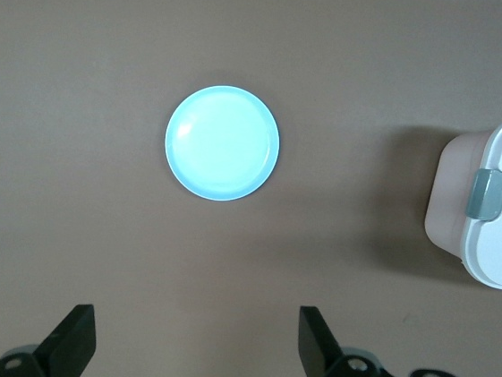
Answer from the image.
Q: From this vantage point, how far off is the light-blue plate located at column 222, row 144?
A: ~57.8 cm
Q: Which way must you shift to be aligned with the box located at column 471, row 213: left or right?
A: Right
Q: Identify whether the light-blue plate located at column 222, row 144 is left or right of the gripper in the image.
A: Right
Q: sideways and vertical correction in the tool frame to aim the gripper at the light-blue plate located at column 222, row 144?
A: Right: 1.6 cm, up: 10.9 cm
